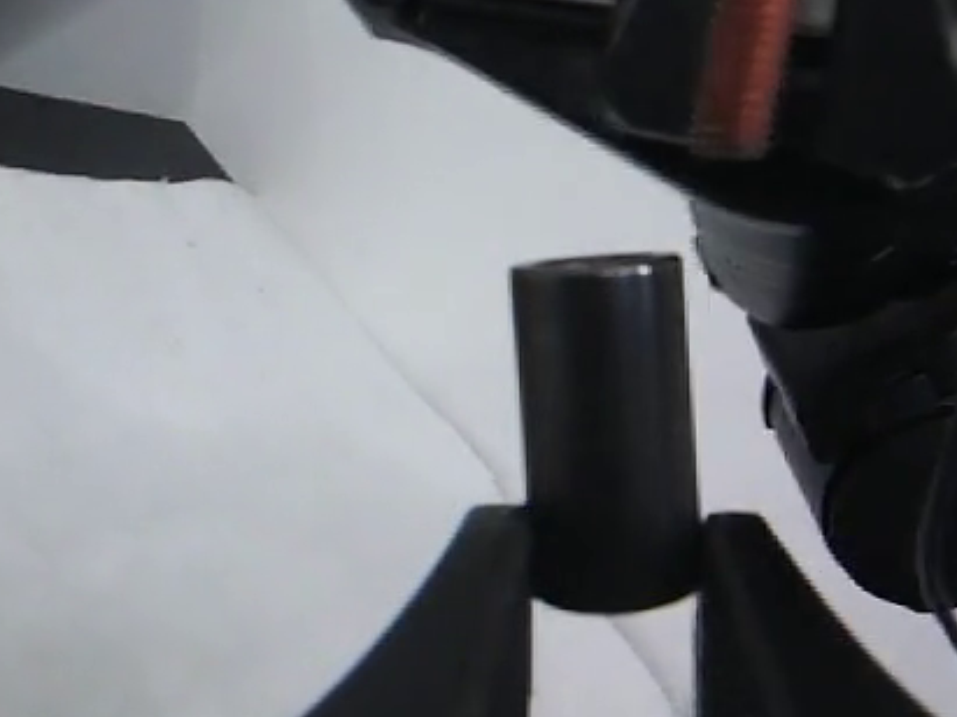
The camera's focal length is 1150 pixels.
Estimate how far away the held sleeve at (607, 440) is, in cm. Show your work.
Real span ~ 3.4 cm
Edges: (595, 256), (619, 614)
Span in the image = sqrt((619 - 595)**2 + (614 - 256)**2) = 359 px
Depth = focal length * real span / span in the image = 1150 * 3.4 / 359 = 10.9 cm
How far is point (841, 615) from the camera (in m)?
0.702
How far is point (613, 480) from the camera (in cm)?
11.0
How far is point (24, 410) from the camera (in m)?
0.501
